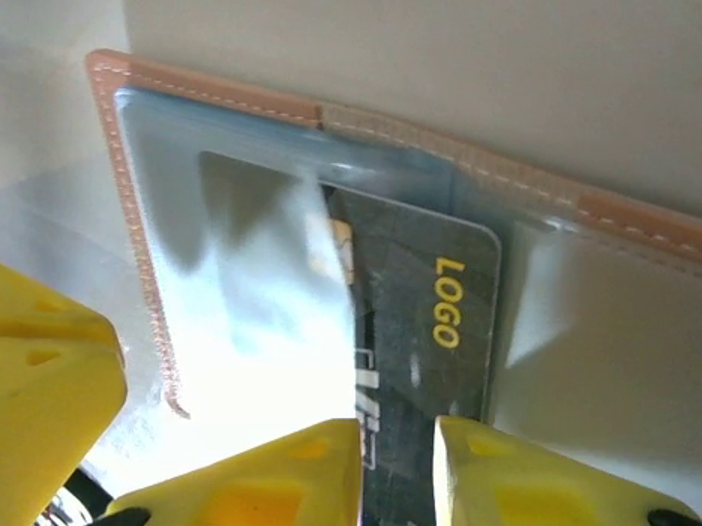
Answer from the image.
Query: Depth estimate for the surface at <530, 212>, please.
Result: 7.9cm
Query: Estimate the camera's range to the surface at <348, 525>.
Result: 8.0cm
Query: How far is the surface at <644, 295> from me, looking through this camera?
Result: 7.4cm
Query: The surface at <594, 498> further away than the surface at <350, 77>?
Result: no
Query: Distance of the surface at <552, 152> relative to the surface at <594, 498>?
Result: 4.2cm
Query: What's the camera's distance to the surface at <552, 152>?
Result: 7.4cm
